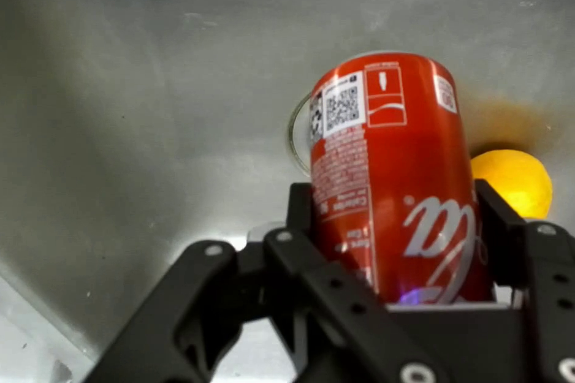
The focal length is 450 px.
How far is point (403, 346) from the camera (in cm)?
7.5
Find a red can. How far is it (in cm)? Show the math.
Pixel: (393, 143)
Edge pixels: (312, 195), (470, 169)
Size in the image = √((470 − 312)² + (195 − 169)²) = 160 px
Real size ≈ 5.1 cm
Depth = focal length × real size / size in the image = 450 × 5.1 / 160 = 14.3 cm
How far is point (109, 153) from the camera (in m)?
0.29
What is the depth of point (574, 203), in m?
0.33
